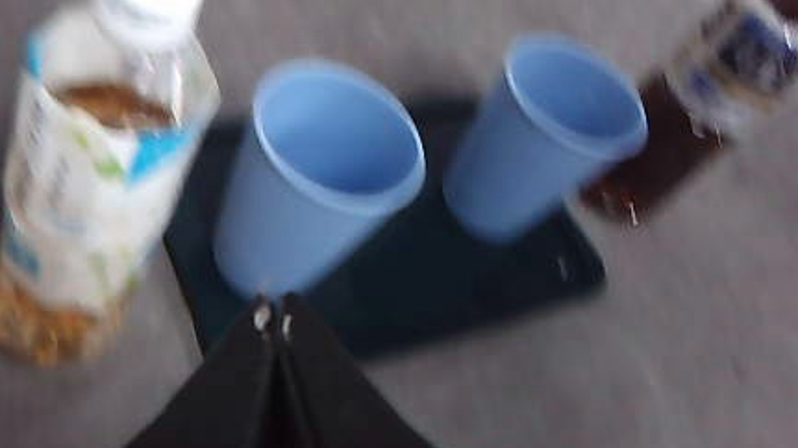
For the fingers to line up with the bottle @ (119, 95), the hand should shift 5.1 cm to the left.
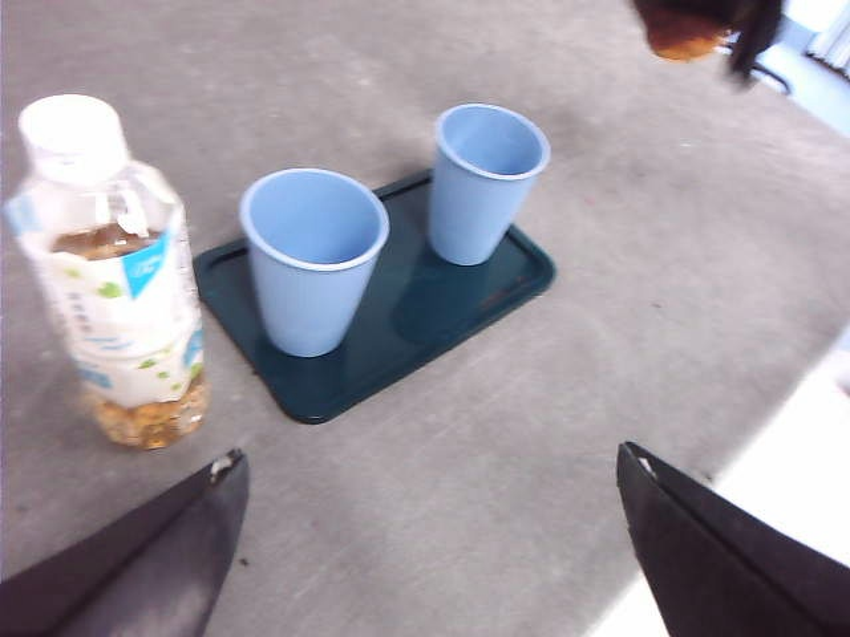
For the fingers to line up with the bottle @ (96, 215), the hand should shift 13.2 cm to the left.
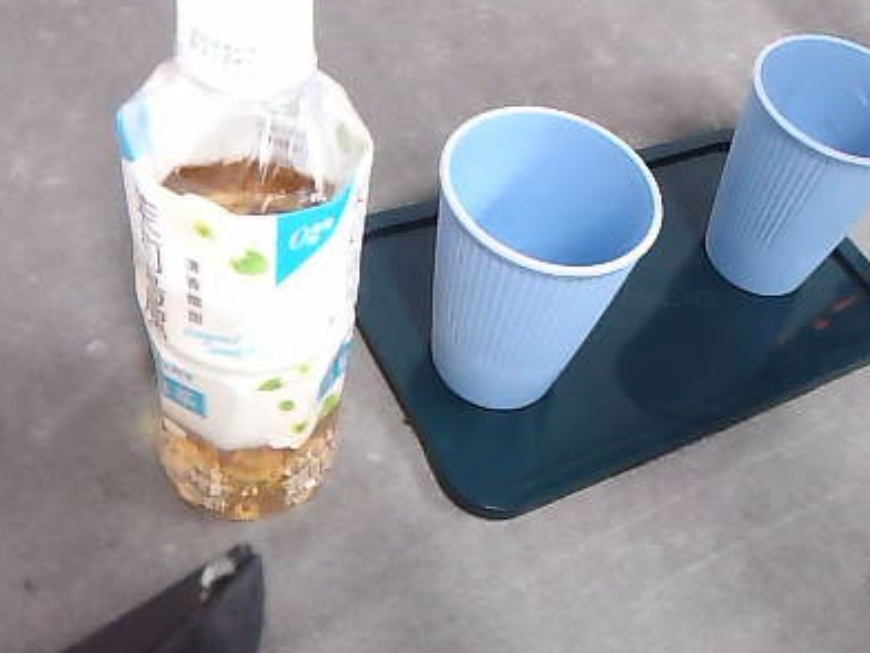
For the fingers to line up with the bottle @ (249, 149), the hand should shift 8.1 cm to the left.
